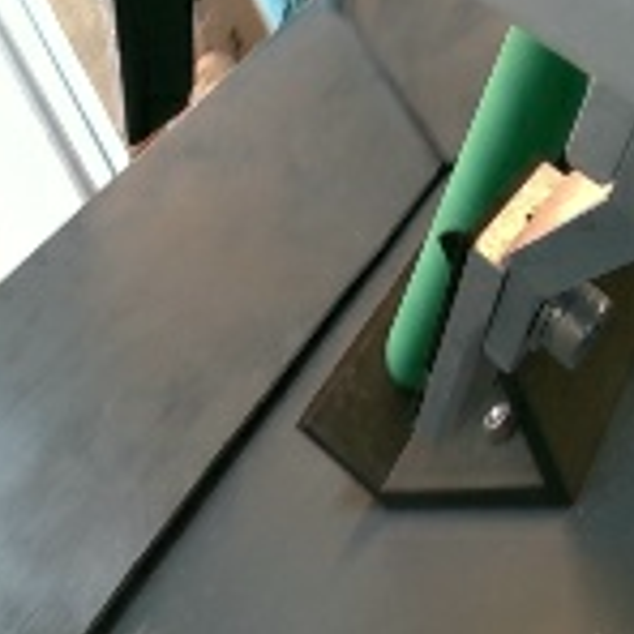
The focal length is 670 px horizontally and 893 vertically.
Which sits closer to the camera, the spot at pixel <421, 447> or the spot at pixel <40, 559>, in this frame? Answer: Comparing the spot at pixel <421, 447> and the spot at pixel <40, 559>, the smaller distance from the camera belongs to the spot at pixel <421, 447>.
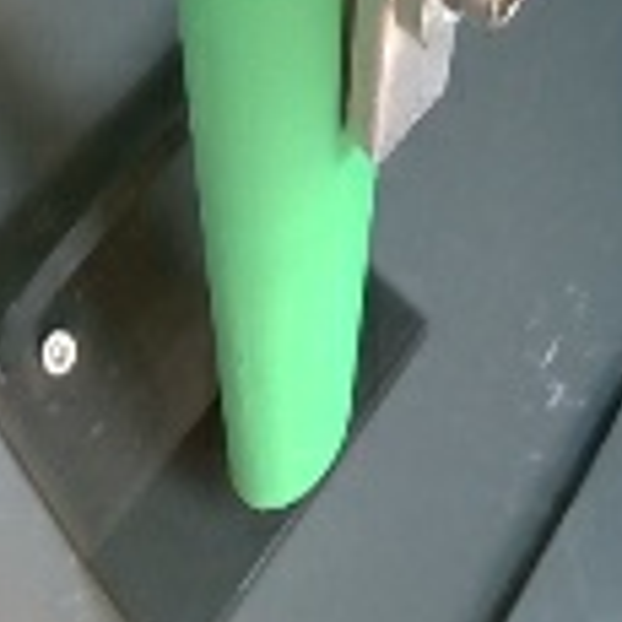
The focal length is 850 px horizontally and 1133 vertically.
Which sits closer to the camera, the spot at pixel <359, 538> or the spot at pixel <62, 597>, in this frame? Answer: Comparing the spot at pixel <359, 538> and the spot at pixel <62, 597>, the smaller distance from the camera belongs to the spot at pixel <62, 597>.
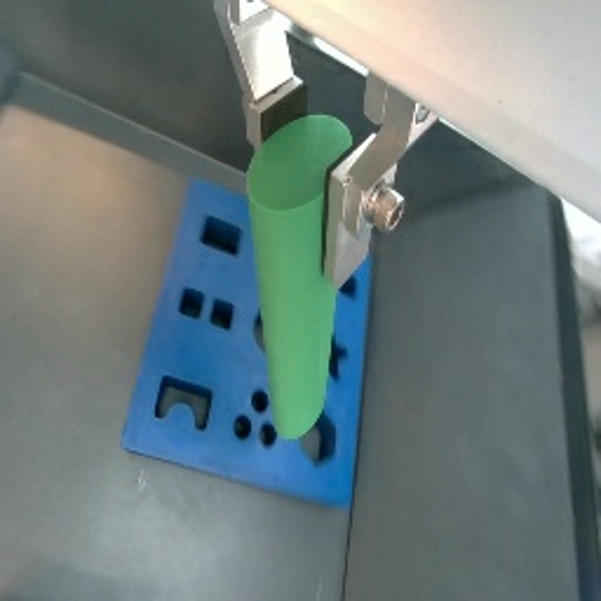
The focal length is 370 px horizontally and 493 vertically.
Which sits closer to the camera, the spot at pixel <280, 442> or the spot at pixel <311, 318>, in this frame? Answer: Comparing the spot at pixel <280, 442> and the spot at pixel <311, 318>, the smaller distance from the camera belongs to the spot at pixel <311, 318>.
